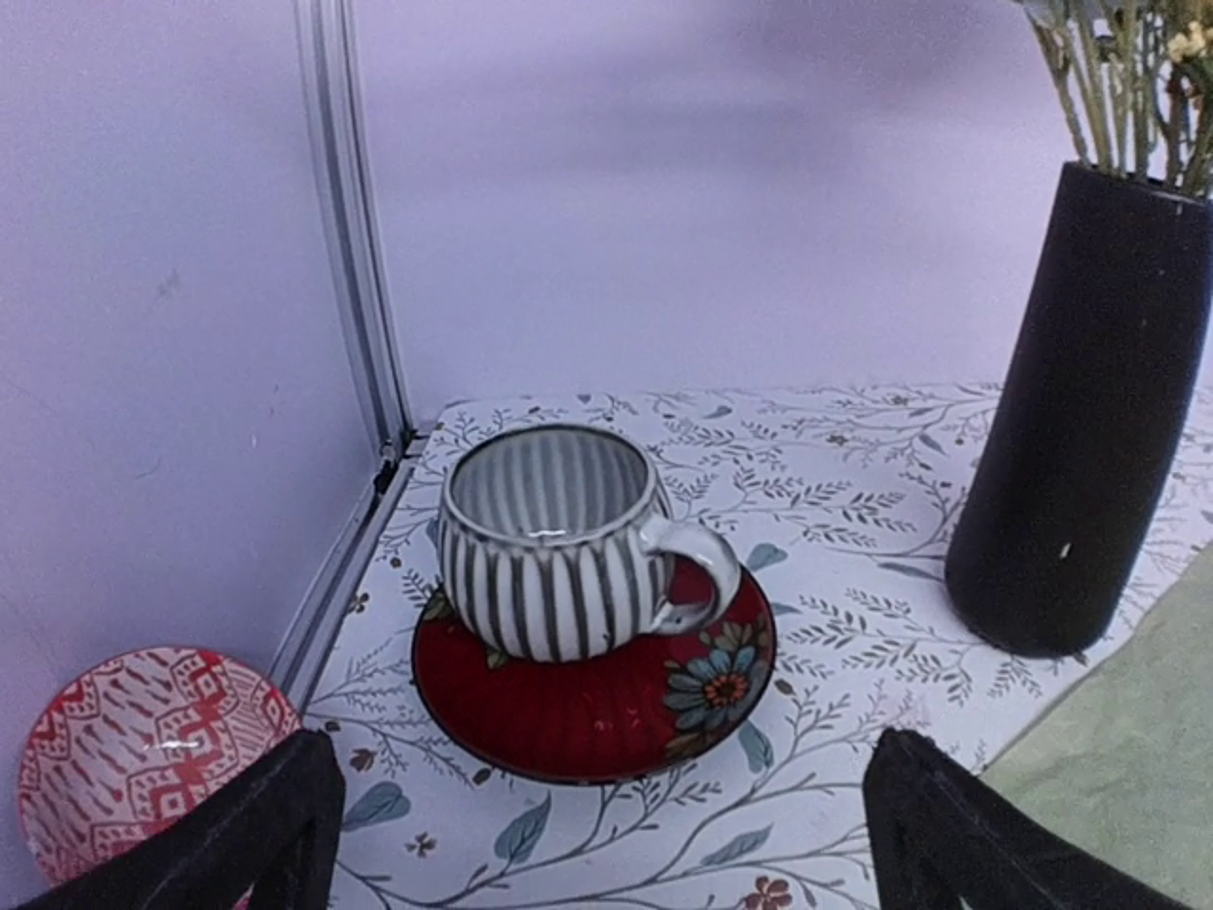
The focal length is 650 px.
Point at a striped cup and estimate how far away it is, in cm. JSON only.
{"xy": [561, 541], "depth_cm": 22.5}
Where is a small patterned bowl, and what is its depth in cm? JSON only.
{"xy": [158, 725], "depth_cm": 20.8}
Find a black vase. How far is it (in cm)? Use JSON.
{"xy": [1096, 393], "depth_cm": 19.1}
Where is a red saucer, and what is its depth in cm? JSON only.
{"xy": [630, 711], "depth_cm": 24.5}
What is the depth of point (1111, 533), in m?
0.209
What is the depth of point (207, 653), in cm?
21.4
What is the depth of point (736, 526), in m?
0.358
